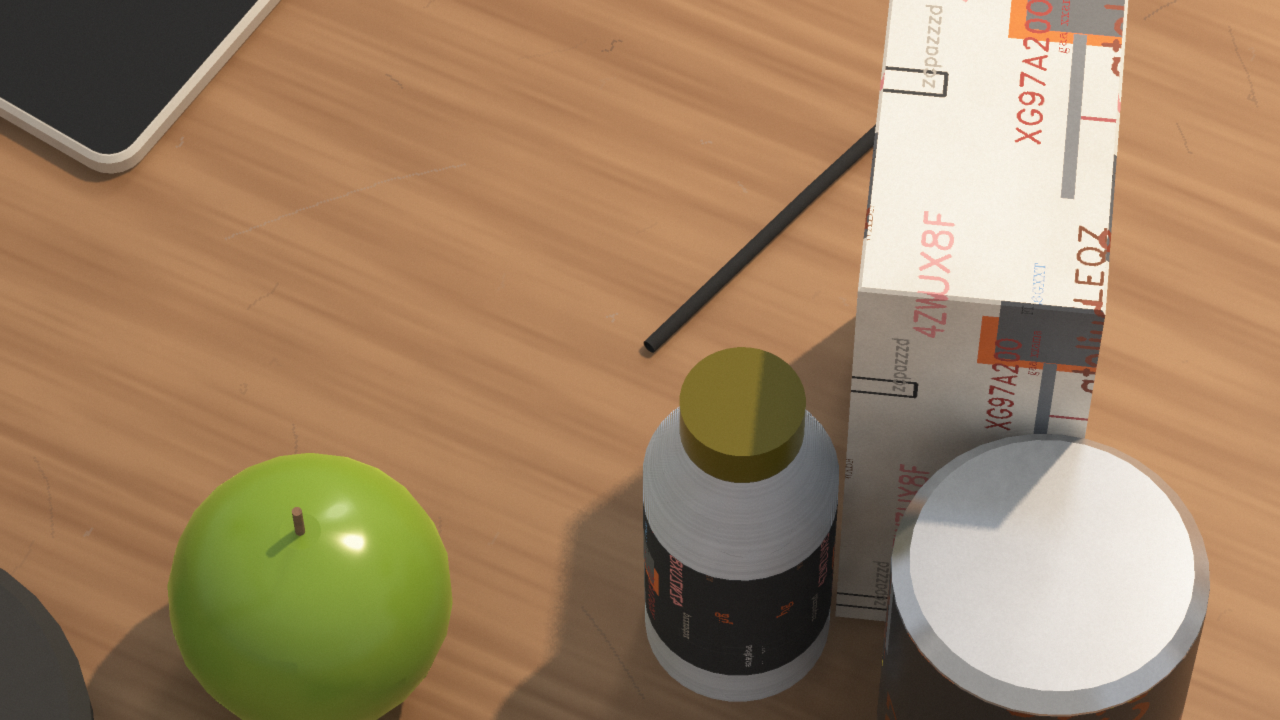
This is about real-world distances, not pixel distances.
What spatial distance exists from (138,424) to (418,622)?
0.13 metres

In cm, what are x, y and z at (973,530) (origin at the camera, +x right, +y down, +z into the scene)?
(7.8, 4.0, 95.9)

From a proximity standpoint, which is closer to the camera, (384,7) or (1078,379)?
(1078,379)

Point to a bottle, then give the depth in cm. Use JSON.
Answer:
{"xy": [739, 529], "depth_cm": 98.8}

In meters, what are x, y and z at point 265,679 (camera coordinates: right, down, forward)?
(-0.092, 0.078, 1.010)

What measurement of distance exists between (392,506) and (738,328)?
0.14m

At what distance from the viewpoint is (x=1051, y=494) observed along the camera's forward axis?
0.96 m

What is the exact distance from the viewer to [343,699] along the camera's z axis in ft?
3.33

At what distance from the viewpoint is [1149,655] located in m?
0.94

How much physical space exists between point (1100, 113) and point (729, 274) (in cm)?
18.7

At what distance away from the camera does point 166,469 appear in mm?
1096

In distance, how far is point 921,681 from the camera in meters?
0.96

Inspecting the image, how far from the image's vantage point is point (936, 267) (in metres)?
0.94

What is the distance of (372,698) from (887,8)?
0.901 ft

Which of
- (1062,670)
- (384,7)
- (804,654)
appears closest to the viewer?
(1062,670)

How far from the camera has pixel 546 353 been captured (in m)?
1.11

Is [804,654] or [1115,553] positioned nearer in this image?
[1115,553]

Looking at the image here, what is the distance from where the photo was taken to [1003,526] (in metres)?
0.96
